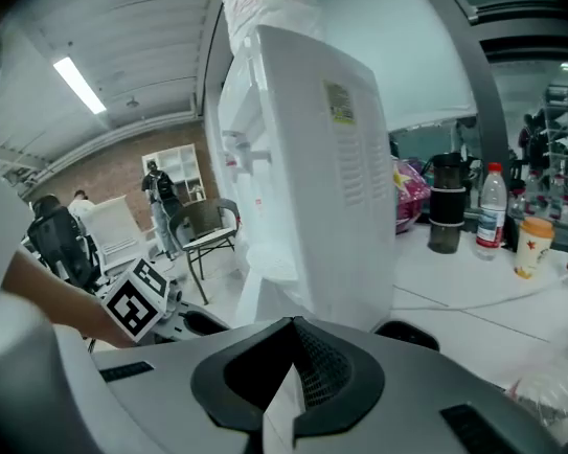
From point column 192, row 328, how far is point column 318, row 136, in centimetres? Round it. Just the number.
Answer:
35
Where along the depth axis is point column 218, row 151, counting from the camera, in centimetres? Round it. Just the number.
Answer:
225
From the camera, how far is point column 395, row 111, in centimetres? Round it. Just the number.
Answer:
50
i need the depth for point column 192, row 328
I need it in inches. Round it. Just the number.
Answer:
8
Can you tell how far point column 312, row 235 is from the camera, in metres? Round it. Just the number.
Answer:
0.21
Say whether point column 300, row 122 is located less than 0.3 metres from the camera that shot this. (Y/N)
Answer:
Y
